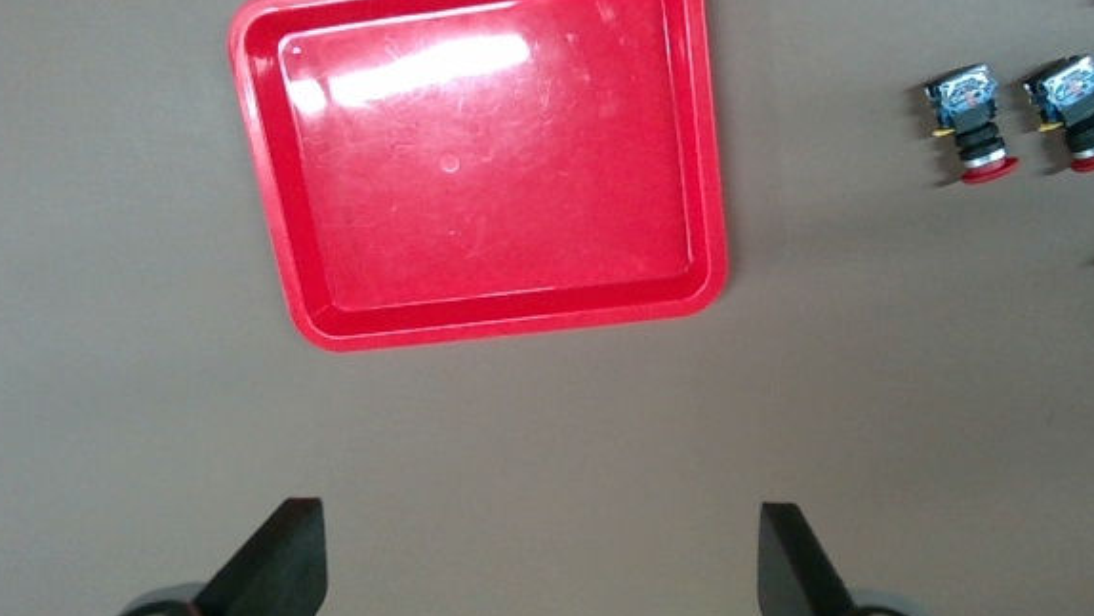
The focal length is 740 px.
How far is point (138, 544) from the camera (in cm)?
65.8
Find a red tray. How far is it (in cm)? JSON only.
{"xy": [483, 136], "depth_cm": 55.2}
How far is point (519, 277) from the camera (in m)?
0.578
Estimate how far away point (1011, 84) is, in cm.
52.7
